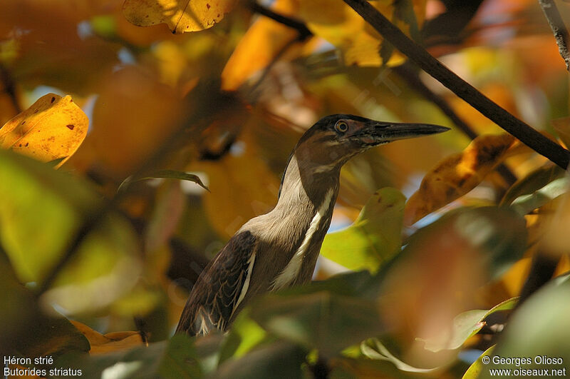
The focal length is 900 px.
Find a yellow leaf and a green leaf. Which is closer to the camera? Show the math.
Yellow leaf: pixel (457, 175), depth ≈ 82.4 cm
Green leaf: pixel (318, 320), depth ≈ 57.3 cm
Comparison: 57.3 < 82.4
Closer: green leaf
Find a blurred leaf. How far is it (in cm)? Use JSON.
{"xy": [447, 274], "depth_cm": 52.2}
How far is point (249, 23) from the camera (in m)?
0.943
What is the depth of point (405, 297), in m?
0.545
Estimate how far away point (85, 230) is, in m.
0.577
